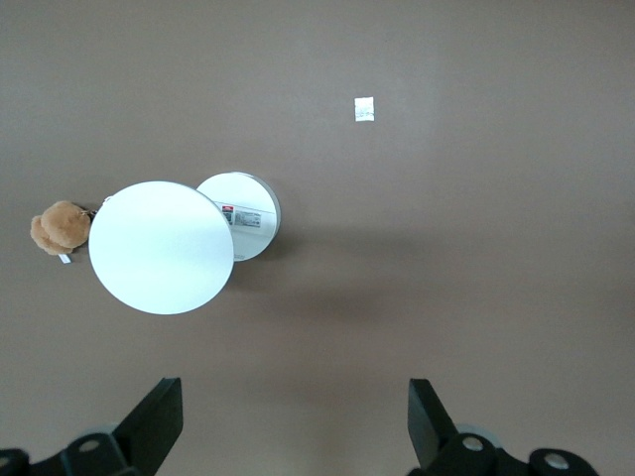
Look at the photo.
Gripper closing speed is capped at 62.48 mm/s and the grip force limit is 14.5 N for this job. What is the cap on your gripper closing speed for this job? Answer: My gripper closing speed is capped at 62.48 mm/s.
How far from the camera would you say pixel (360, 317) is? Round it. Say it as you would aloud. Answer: fifty-six centimetres
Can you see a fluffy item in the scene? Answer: Yes, there is a fluffy item at the left of the scene.
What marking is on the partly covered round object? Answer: It has a printed label with a small red patch and square code-like markings.
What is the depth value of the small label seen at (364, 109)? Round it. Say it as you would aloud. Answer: fifty centimetres
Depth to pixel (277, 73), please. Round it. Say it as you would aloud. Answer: forty-nine centimetres
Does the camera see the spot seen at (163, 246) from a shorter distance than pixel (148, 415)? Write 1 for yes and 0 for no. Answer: 0
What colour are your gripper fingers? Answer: My gripper fingers are black.
